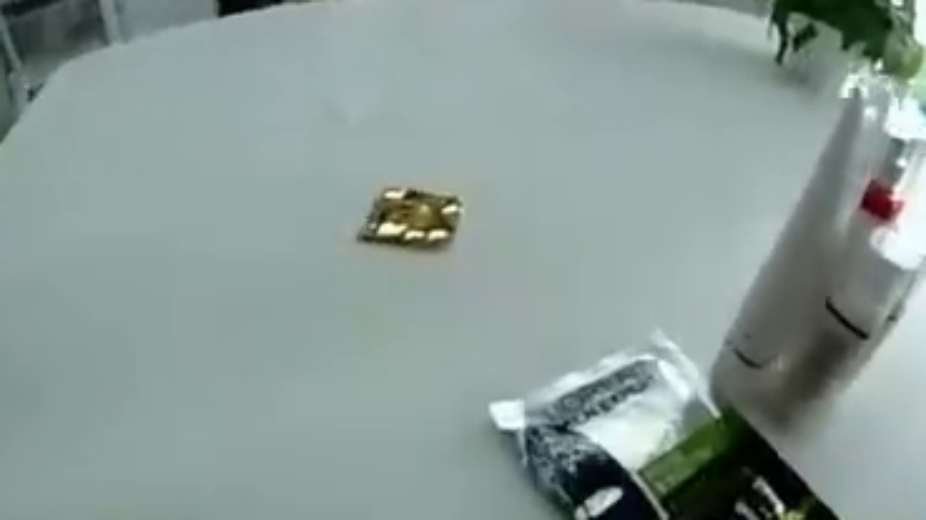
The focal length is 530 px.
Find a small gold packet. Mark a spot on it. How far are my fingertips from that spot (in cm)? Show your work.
Where the fingertips would meet: pixel (498, 504), depth ≈ 12.4 cm
Small gold packet: pixel (410, 217), depth ≈ 36.6 cm
Forward = object depth − fingertip depth = 36.6 − 12.4 = 24.2 cm
Right of the fingertips ≈ -6.7 cm
Down from the fingertips ≈ -10.7 cm
Total distance = √(forward² + right² + down²) = √(24.2² + (-6.7)² + (-10.7)²) = 27.3 cm
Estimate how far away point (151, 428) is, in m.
0.22
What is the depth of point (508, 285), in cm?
32.8
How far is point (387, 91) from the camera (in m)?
0.54
